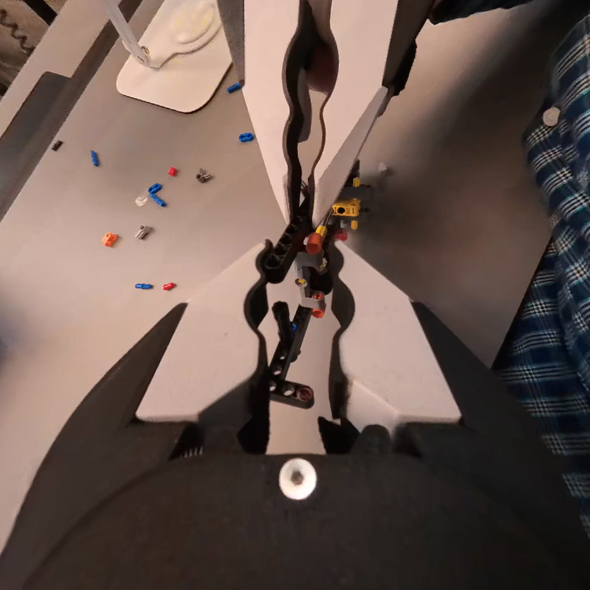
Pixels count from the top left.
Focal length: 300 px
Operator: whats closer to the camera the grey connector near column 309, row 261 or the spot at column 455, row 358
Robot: spot at column 455, row 358
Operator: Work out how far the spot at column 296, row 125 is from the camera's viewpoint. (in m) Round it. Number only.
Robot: 0.13
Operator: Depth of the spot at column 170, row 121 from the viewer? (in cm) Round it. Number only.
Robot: 34
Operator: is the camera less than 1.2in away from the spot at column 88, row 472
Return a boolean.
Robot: False
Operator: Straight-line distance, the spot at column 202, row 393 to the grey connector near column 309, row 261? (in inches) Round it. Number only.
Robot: 3
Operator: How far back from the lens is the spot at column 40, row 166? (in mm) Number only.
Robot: 397
